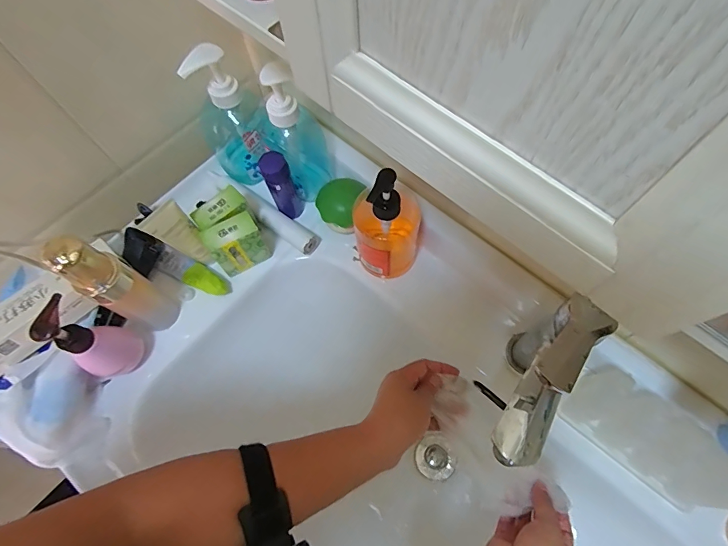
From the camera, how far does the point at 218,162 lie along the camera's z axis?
0.583 m

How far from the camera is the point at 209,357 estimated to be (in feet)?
1.676

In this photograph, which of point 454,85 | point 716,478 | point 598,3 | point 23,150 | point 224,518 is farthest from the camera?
point 23,150

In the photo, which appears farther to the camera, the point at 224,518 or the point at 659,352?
the point at 659,352

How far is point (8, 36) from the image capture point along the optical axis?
415 millimetres

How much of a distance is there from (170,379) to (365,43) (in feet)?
1.465

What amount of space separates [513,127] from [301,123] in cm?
41.9

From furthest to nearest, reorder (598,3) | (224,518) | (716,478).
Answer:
(716,478) > (224,518) > (598,3)

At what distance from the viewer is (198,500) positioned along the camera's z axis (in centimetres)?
29.9

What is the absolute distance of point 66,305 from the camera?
451mm

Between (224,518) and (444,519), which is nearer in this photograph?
(224,518)

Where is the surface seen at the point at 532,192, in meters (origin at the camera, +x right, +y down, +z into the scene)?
(0.076, -0.036, 0.181)

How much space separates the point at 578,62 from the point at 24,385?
54.5cm

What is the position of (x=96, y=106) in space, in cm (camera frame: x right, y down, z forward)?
(-33.9, -21.2, 54.1)

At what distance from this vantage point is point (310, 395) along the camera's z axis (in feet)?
1.750

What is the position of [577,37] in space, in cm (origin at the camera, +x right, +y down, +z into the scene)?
(6.6, -7.3, 12.4)

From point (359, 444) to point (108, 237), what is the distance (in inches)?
16.01

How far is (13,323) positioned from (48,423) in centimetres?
10.8

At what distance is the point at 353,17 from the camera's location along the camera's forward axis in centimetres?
18.7

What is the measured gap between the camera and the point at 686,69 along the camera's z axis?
0.360ft

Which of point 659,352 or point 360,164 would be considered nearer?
point 659,352

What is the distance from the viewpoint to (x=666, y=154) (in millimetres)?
130

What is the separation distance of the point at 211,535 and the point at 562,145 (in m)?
0.328
